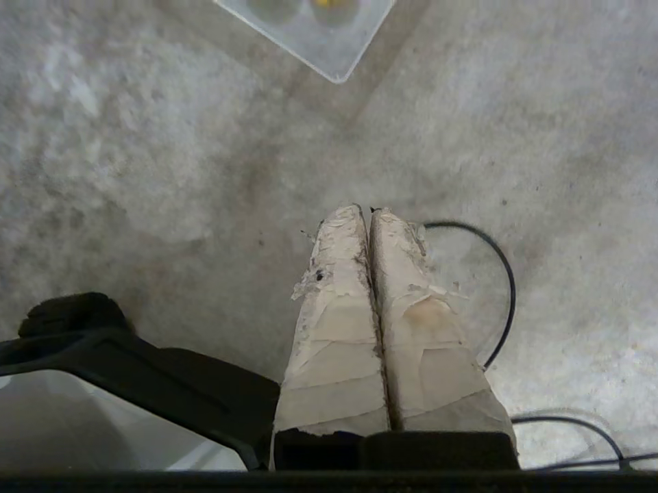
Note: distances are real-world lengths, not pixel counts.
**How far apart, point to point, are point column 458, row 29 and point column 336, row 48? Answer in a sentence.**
A straight line from point column 458, row 29 to point column 336, row 48 would be 13.9 cm long.

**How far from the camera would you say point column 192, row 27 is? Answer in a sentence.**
From the viewpoint of this photo, point column 192, row 27 is 50.5 cm away.

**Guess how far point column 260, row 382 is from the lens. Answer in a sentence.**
Judging by eye, point column 260, row 382 is 56.1 cm from the camera.

